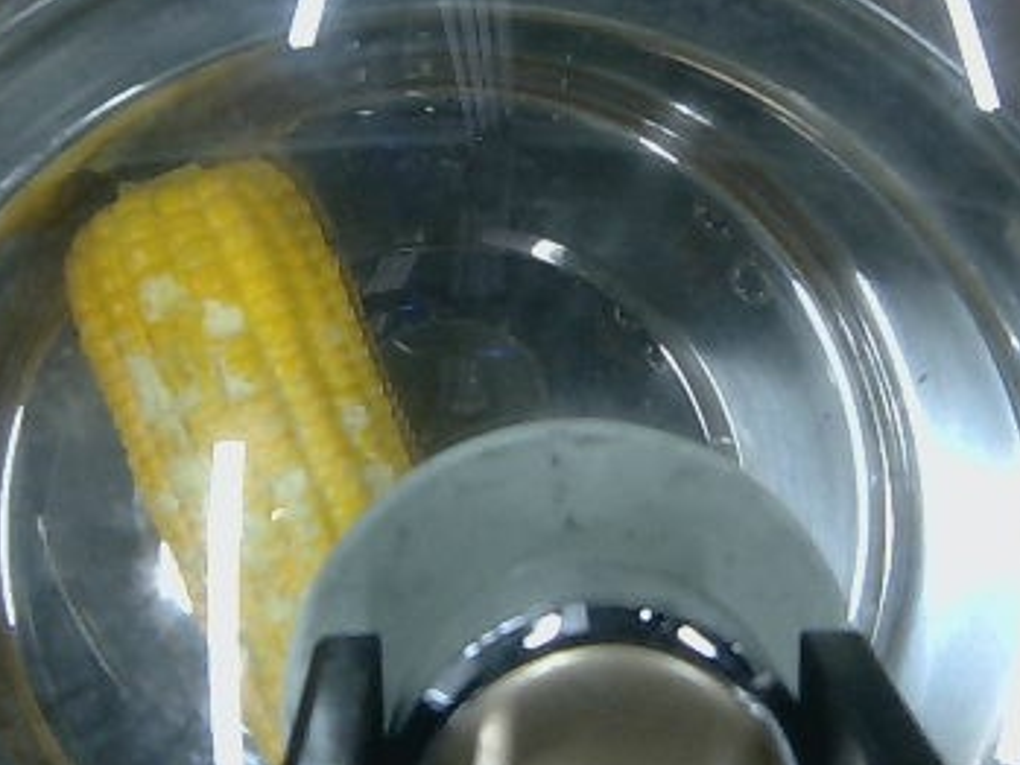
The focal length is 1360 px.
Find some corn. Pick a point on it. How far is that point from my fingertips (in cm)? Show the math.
Where the fingertips would meet: at (588, 708), depth ~ 16.0 cm
Corn: at (211, 305), depth ~ 23.9 cm
Forward = object depth - fingertip depth = 23.9 - 16.0 = 7.9 cm
Right of the fingertips ~ -6.0 cm
Down from the fingertips ~ -4.3 cm
Total distance = sqrt(forward**2 + right**2 + down**2) = sqrt(7.9**2 + (-6.0)**2 + (-4.3)**2) = 10.8 cm
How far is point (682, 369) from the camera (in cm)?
29.7
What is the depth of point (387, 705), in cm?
14.4
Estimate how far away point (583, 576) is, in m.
0.146
